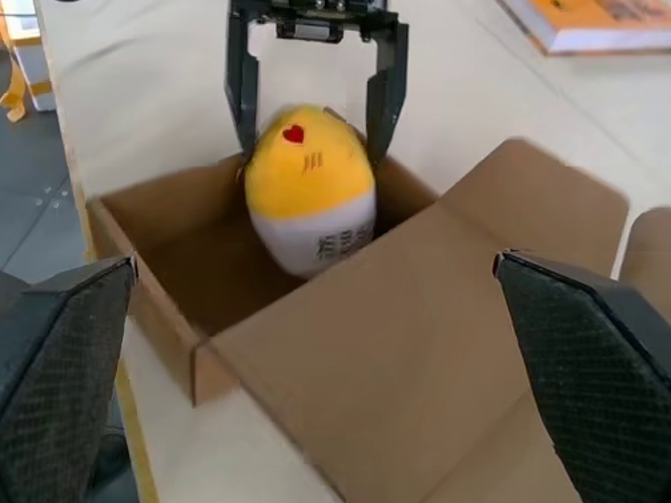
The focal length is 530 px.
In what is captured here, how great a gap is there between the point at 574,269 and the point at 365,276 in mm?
132

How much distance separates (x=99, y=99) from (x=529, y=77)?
1.200 ft

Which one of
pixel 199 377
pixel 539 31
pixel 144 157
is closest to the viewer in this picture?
pixel 199 377

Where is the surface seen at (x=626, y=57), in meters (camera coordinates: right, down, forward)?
(0.287, -0.193, 0.532)

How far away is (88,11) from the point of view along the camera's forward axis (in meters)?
0.429

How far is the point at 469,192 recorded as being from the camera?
0.832 feet

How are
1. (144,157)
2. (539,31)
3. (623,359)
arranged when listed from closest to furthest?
(623,359) < (144,157) < (539,31)

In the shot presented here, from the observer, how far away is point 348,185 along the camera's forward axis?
0.250 metres

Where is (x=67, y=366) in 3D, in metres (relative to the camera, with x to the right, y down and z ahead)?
(-0.036, 0.016, 0.069)

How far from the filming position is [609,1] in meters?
0.544

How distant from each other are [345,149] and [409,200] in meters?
0.052

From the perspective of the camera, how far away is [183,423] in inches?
9.14

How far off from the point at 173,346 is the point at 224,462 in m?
0.056

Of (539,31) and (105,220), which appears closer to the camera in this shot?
(105,220)

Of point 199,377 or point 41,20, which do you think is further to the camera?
point 41,20

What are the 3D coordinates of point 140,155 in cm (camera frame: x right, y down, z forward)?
(-13.0, -6.4, 33.7)

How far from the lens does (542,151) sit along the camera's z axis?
0.239 m

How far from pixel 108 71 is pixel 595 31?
0.443m

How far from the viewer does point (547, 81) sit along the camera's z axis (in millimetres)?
478

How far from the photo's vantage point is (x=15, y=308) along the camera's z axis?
0.071 metres

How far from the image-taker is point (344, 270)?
0.220 meters

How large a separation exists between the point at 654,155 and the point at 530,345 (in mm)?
414

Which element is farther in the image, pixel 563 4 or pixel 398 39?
pixel 563 4
